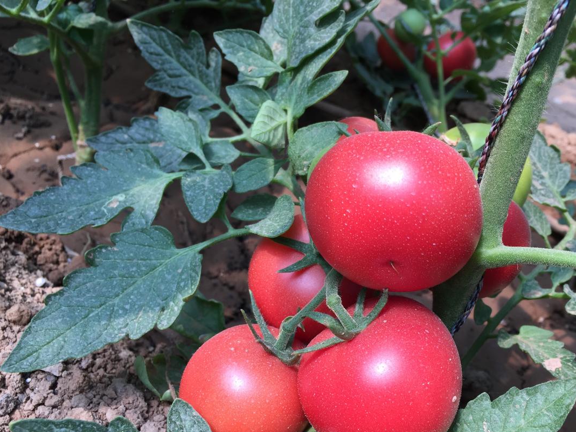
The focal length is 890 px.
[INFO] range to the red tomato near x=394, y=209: 353mm
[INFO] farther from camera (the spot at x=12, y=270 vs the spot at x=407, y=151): the spot at x=12, y=270
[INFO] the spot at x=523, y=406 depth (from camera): 381mm
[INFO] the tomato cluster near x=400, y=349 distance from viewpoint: 367mm
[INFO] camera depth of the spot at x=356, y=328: 376mm
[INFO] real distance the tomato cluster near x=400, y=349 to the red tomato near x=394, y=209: 58mm
